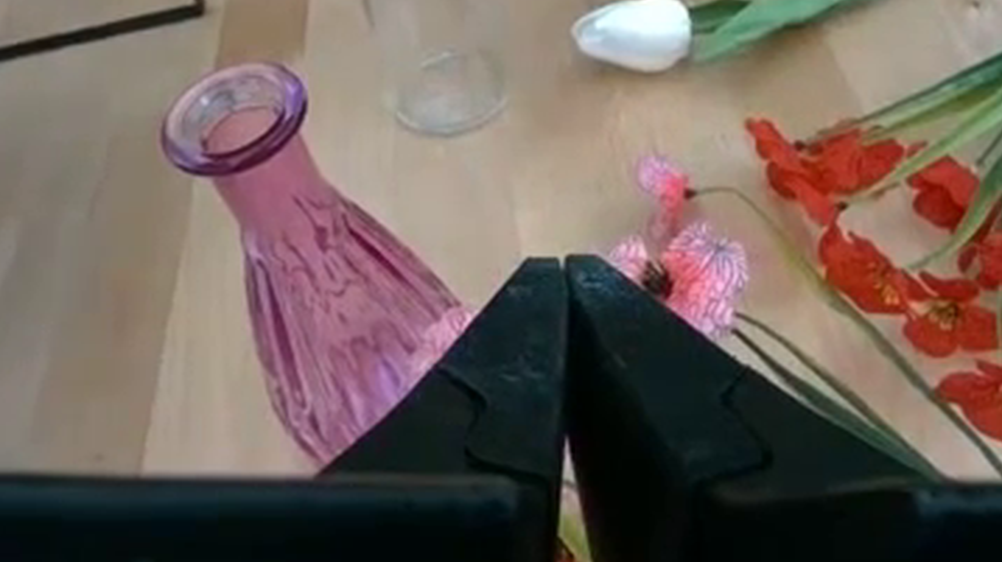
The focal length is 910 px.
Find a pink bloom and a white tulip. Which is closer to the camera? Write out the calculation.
Pink bloom: pixel (698, 275), depth ≈ 21.6 cm
White tulip: pixel (636, 34), depth ≈ 37.6 cm
Depths: 21.6 < 37.6
Answer: pink bloom
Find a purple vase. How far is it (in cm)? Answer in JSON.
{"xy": [348, 303], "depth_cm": 25.0}
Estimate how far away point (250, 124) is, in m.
0.21
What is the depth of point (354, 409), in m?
0.27
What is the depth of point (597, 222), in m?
0.35
